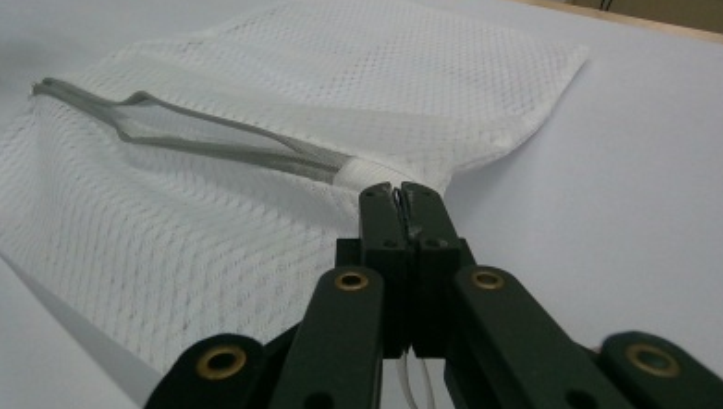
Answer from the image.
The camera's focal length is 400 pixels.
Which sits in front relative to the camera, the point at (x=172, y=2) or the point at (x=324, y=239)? The point at (x=324, y=239)
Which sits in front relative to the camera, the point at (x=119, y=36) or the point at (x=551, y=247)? The point at (x=551, y=247)
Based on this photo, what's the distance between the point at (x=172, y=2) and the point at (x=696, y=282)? 19.7 inches
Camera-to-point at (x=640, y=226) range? 7.6 inches
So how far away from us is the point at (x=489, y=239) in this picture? 7.5 inches
